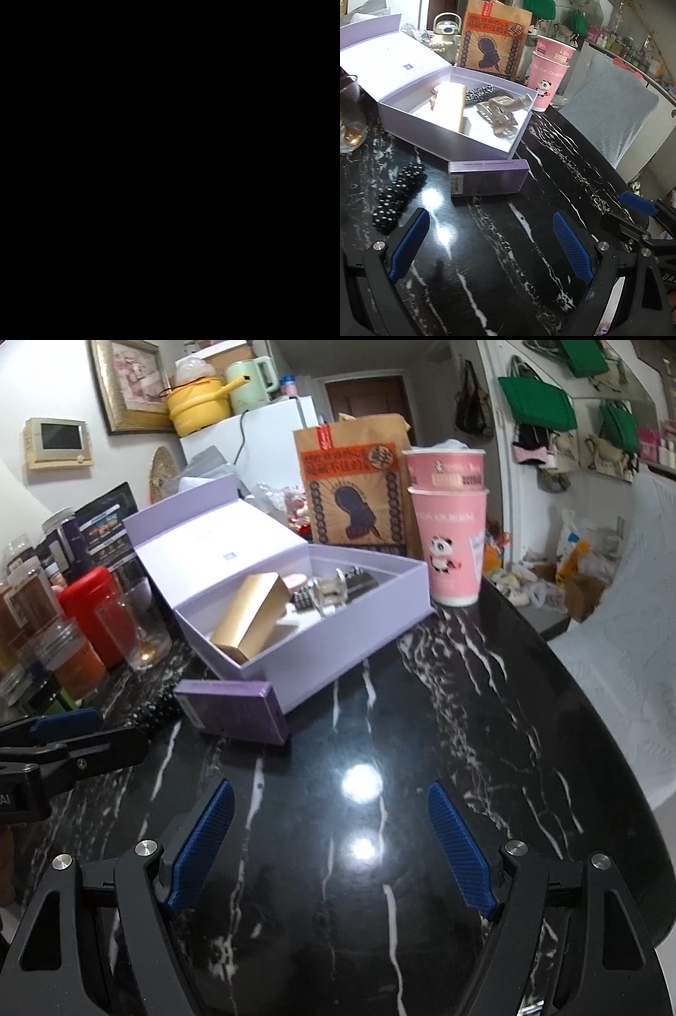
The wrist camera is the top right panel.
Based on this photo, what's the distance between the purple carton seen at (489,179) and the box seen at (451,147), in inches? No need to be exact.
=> about 3 inches
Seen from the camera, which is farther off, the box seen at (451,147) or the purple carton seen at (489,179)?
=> the box
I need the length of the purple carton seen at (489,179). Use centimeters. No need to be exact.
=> about 9 centimeters
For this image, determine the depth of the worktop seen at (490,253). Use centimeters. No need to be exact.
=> about 17 centimeters
